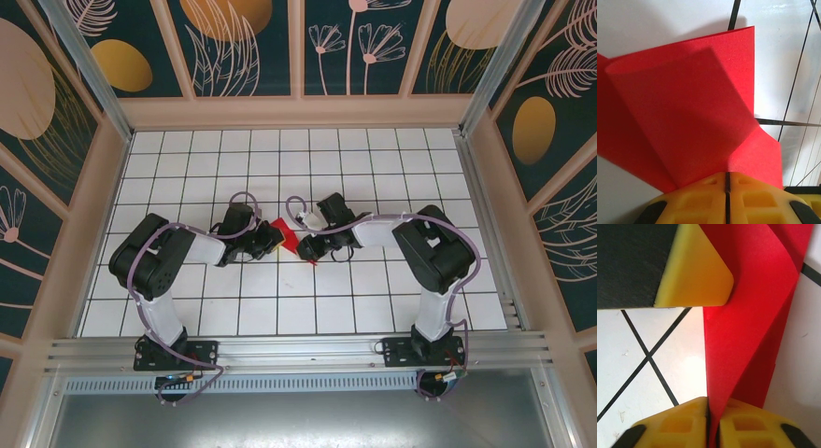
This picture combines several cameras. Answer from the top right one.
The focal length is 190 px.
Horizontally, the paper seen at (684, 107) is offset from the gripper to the left.
